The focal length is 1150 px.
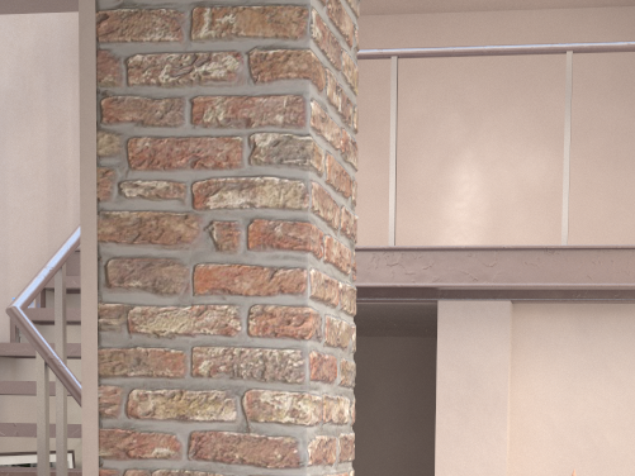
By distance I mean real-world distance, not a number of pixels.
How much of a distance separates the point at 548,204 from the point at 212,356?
639 centimetres

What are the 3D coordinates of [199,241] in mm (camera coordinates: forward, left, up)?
(2262, 220, -11)

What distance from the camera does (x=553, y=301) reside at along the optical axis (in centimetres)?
636

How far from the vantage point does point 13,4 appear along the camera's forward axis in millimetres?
2790

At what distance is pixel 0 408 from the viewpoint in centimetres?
564

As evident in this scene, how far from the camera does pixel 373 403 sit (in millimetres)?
9010

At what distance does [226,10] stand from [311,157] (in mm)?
311

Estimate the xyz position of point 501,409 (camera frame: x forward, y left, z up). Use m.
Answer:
(6.21, -0.99, -0.91)

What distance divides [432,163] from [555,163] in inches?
34.6

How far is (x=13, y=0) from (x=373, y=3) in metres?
6.05

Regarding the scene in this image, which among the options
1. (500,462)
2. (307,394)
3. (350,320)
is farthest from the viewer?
(500,462)

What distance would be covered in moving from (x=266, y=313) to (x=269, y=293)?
4 centimetres

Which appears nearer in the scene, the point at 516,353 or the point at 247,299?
the point at 247,299

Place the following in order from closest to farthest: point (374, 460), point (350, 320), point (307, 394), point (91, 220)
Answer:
point (307, 394) < point (91, 220) < point (350, 320) < point (374, 460)

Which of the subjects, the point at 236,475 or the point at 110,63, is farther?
the point at 110,63

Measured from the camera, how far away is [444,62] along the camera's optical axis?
867 centimetres

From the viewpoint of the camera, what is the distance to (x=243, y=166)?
7.42ft

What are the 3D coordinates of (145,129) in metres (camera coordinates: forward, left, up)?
(2.32, 0.32, 0.19)

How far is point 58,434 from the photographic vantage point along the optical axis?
14.0 feet

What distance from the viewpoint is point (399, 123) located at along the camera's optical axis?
868 cm

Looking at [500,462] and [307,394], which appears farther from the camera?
[500,462]

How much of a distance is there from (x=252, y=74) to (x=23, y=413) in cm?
398

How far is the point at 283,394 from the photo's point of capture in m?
2.17
